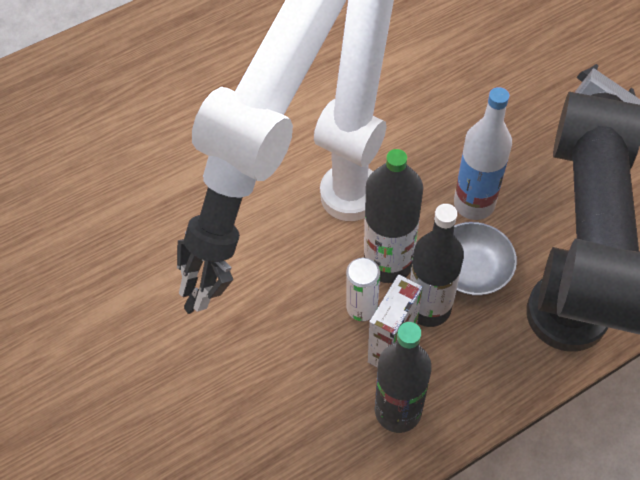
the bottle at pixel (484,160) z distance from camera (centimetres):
139
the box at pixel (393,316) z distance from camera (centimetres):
128
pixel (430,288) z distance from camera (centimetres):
132
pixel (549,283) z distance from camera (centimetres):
131
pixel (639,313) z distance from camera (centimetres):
105
